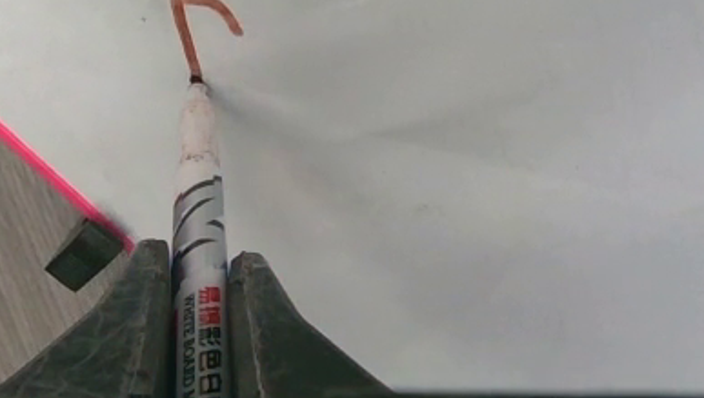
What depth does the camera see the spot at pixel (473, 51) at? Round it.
15 cm
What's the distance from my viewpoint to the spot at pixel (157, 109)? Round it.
19 cm
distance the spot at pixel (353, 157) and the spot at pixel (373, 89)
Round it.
2 cm
